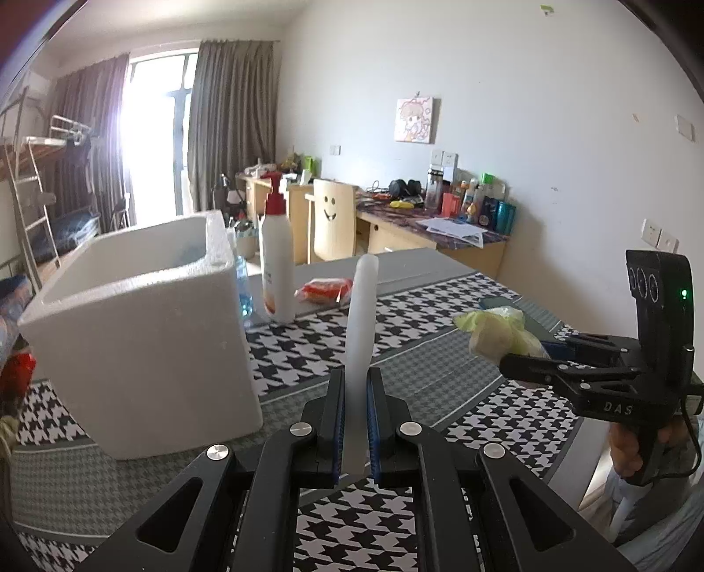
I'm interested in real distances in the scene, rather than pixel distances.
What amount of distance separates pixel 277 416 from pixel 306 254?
5.860ft

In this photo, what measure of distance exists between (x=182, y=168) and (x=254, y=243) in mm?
1787

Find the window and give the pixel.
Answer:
(154,132)

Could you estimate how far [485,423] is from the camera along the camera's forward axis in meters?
0.241

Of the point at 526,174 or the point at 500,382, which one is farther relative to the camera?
the point at 526,174

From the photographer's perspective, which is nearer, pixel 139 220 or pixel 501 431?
pixel 501 431

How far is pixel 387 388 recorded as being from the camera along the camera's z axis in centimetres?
28.2

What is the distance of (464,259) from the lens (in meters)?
0.849

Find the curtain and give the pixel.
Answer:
(98, 132)

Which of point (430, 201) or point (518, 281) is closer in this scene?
point (518, 281)

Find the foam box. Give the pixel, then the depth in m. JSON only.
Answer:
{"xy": [145, 334], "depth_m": 0.122}

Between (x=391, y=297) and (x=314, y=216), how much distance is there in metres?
1.103

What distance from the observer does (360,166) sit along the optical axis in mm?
1835

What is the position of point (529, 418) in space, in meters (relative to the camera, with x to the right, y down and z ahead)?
(0.201, 0.128, 0.243)

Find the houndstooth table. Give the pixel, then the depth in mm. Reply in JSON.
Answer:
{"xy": [440, 317], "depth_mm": 414}

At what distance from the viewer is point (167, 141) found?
92.93 inches

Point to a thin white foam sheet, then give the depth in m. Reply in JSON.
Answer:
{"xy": [361, 317], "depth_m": 0.124}

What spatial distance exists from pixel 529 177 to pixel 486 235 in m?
0.384

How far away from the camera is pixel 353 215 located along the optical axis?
3.504ft

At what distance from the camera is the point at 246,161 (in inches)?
118.46

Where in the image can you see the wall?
(506,88)

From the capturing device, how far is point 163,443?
0.166 m

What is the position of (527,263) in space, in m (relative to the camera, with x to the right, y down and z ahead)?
(0.791, -0.195, 1.044)
